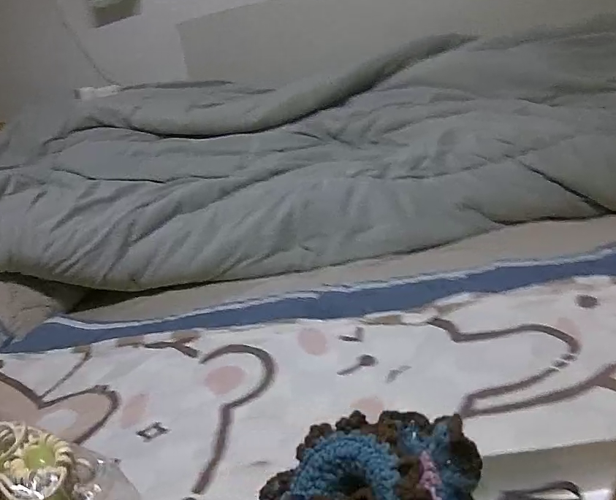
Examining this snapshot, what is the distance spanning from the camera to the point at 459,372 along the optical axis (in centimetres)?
48.2

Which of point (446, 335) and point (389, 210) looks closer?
point (446, 335)

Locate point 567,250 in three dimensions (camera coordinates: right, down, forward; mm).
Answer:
(339, -11, 664)

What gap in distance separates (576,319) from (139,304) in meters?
0.63

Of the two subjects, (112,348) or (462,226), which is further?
(462,226)

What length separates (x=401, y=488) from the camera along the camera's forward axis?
0.12 m

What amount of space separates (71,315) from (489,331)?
0.62m

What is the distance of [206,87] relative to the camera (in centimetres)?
120.2

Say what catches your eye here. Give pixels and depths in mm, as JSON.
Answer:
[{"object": "cartoon-print sheet", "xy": [373, 377], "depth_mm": 509}]

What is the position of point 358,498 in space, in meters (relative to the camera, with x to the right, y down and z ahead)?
(0.011, 0.060, 0.122)

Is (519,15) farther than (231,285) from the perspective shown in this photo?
Yes

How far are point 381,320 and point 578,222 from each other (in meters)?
0.36

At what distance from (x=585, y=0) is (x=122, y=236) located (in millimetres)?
1113

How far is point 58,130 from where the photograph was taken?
3.397 ft

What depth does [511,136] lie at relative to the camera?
768 millimetres

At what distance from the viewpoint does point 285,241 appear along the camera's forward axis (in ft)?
2.62

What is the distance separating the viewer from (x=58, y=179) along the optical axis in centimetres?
91.6

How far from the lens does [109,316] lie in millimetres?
811
